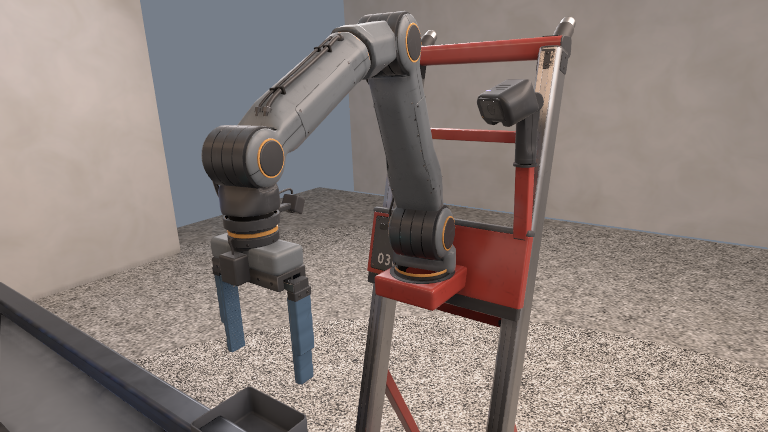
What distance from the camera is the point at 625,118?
4.410 m

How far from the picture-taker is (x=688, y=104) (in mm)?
4102

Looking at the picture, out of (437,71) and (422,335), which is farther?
(437,71)

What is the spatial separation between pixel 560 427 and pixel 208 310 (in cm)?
229.8

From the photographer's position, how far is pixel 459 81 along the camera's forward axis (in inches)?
207.92

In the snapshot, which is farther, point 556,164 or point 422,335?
point 556,164

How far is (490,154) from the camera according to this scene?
5275 millimetres

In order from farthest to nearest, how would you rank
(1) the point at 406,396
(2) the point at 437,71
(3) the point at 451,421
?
1. (2) the point at 437,71
2. (1) the point at 406,396
3. (3) the point at 451,421

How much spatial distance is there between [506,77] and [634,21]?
1.219 meters

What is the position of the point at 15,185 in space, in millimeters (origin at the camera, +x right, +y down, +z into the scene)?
(-2543, -210, 3373)

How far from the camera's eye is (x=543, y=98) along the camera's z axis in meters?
1.093

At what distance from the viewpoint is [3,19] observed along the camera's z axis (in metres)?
3.197

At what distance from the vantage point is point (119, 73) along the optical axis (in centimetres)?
382.2

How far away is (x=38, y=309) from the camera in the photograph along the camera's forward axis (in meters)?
1.337

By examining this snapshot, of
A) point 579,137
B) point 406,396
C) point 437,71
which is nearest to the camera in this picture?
point 406,396

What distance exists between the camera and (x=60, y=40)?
347.2cm

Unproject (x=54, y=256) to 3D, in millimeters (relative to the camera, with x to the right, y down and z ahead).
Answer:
(-2445, 301, 3628)

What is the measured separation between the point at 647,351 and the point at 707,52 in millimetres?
2707

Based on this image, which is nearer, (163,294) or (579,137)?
(163,294)

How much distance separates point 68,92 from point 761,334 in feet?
15.600

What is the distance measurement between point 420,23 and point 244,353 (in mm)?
4089

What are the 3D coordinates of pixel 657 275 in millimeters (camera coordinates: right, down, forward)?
(1997, 434, 3569)

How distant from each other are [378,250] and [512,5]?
4.250m
